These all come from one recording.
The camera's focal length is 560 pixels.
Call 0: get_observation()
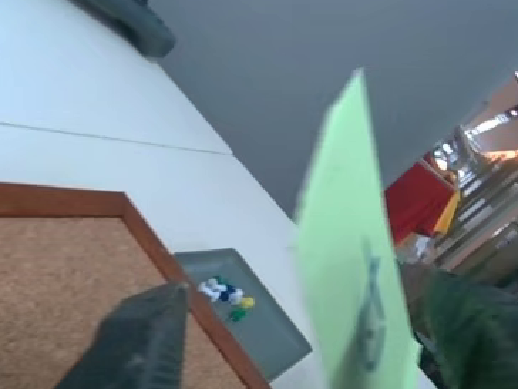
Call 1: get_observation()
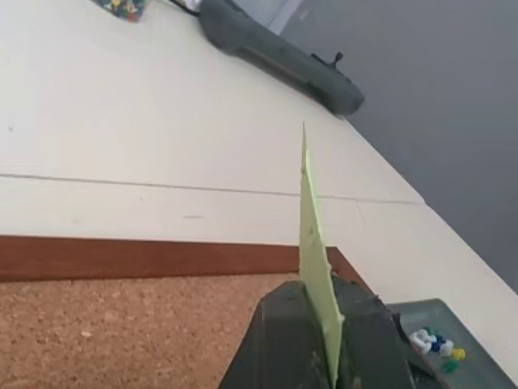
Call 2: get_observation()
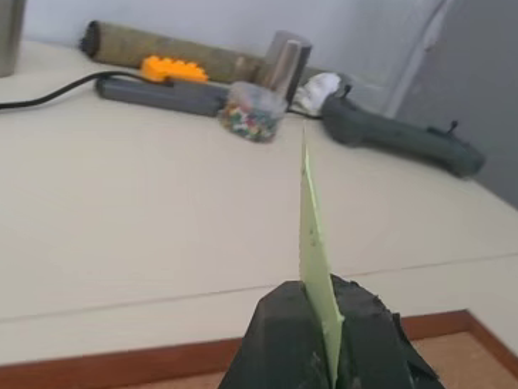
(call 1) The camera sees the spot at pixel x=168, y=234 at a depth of 272 millimetres.
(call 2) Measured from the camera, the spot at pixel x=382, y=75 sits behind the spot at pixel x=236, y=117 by 234 millimetres.
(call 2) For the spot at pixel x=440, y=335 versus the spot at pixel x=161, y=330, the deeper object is the spot at pixel x=440, y=335.
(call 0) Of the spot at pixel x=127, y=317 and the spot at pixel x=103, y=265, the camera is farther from the spot at pixel x=103, y=265.
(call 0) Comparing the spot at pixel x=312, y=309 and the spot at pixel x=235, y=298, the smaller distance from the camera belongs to the spot at pixel x=312, y=309.
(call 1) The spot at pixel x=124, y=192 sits 279 millimetres from the camera.
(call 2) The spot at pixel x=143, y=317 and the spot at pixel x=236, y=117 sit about 349 millimetres from each other.
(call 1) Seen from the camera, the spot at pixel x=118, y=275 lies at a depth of 198 millimetres.
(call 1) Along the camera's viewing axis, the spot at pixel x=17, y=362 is 146 millimetres out.
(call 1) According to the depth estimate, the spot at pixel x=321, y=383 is 64 millimetres from the camera.
